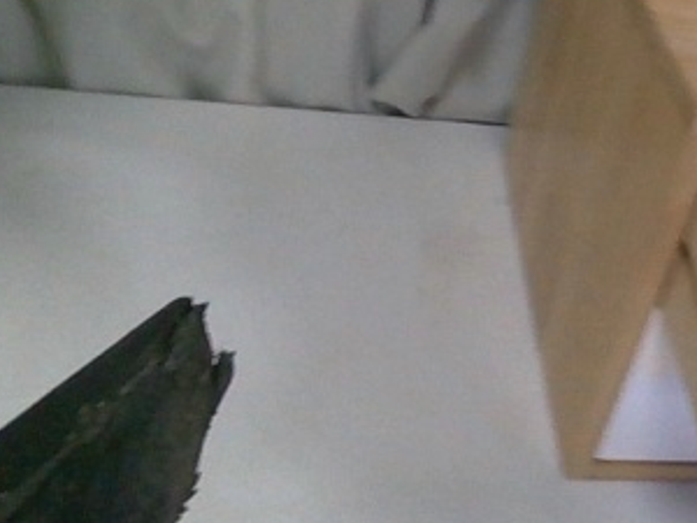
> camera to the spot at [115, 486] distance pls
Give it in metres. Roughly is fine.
That's 0.08 metres.
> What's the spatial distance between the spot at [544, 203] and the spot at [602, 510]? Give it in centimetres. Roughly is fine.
~17 centimetres
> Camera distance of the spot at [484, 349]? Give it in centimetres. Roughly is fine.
The depth is 50 centimetres.
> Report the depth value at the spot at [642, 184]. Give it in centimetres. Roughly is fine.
Maybe 35 centimetres.
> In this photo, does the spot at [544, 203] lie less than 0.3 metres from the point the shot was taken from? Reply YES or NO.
NO
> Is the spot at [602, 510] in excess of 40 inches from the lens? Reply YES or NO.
NO
